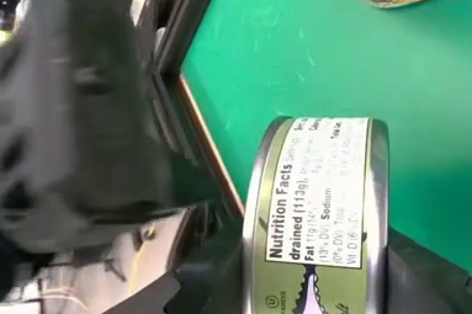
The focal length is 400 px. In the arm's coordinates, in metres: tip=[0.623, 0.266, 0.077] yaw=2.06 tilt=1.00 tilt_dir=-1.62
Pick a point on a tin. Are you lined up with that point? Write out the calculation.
Tin: pixel (314, 251)
Spot straight below the gripper: (462, 227)
Error right in the picture ≈ 0.017 m, after correcting for the viewing angle (in raw pixels, the point is left of the landing spot)
Error up in the picture ≈ -0.001 m
Picture right, in the arm's axes = (cos(yaw), sin(yaw)) = (cos(2.06), sin(2.06)) = (-0.470, 0.883)
Picture up, in the arm's axes = (-sin(yaw), cos(yaw)) = (-0.883, -0.470)
Move = error right · picture right + error up · picture up = 0.017 · (-0.470, 0.883) + (-0.001) · (-0.883, -0.470) = (-0.007, 0.015) m
Goal = tip + move = (0.623, 0.266) + (-0.007, 0.015) = (0.616, 0.281) m
Distance to move = √((-0.007)² + 0.015²) = 0.017 m
Lined up (within 0.02 m)? 0.017 < 0.02, so yes
